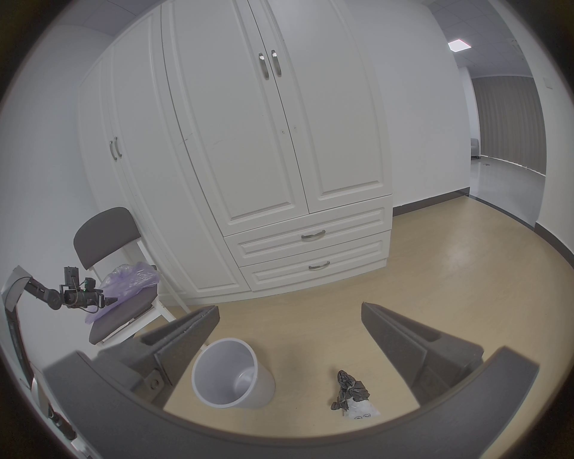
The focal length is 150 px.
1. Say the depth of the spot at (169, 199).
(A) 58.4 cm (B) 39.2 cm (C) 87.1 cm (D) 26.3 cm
(A)
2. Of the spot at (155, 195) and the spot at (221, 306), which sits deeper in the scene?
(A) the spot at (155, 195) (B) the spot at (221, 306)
(B)
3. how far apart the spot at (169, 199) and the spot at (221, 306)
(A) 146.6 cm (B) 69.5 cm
(B)
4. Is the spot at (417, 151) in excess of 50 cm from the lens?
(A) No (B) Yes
(B)
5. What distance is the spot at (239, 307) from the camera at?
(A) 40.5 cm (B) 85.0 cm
(B)
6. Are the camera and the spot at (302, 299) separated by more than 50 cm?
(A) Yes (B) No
(A)
